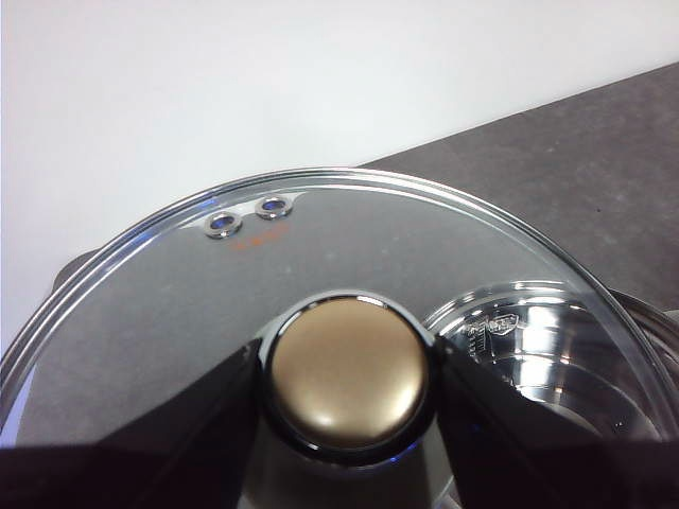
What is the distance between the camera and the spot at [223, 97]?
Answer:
28.8 inches
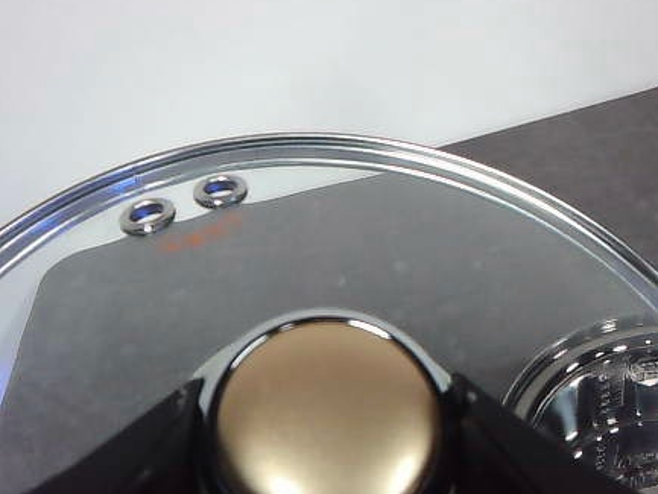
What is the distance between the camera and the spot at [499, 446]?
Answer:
3.9 inches
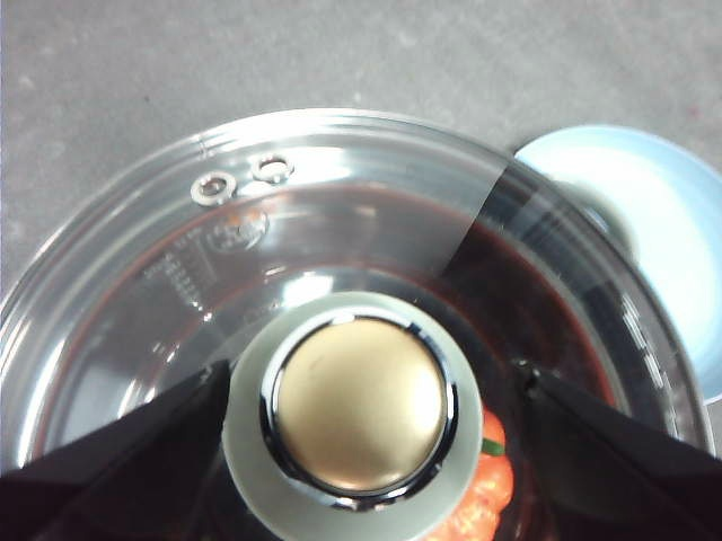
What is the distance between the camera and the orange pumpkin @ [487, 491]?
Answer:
8.0 inches
